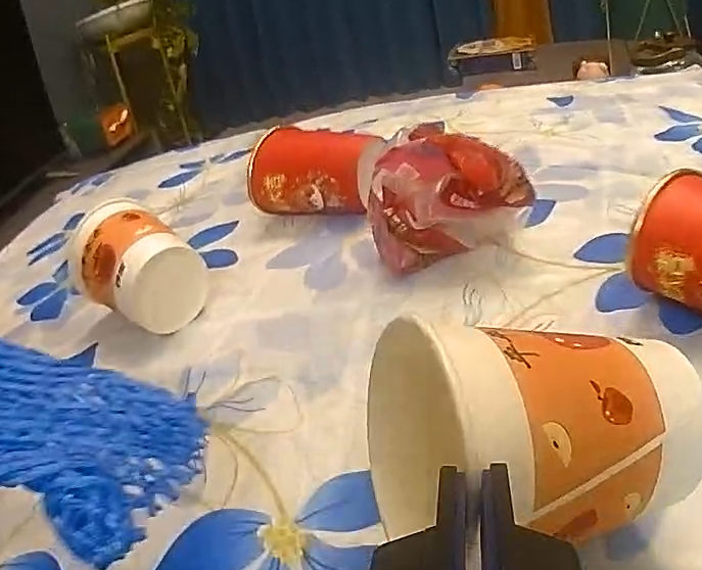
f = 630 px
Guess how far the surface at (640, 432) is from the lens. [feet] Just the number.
0.5

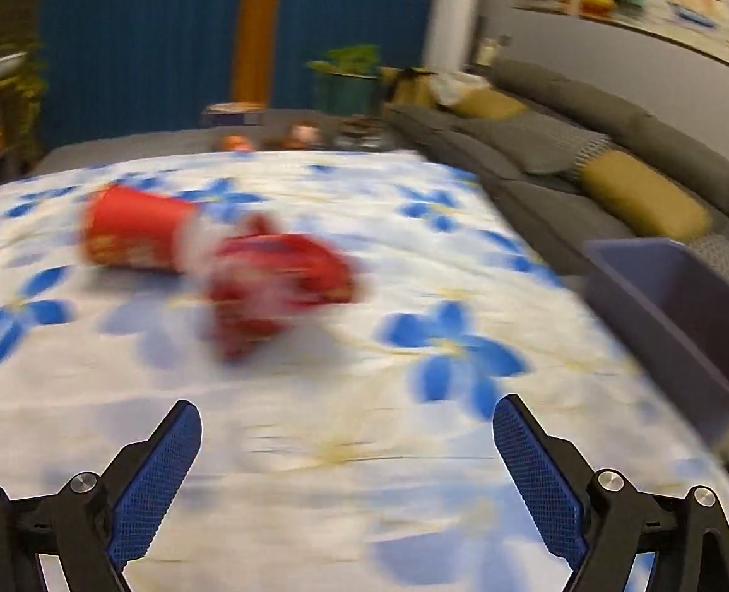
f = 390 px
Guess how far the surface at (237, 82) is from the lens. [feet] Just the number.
8.5

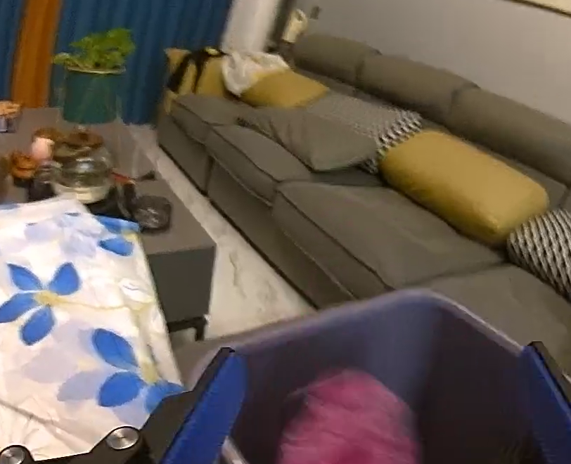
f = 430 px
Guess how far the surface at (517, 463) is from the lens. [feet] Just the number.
0.9

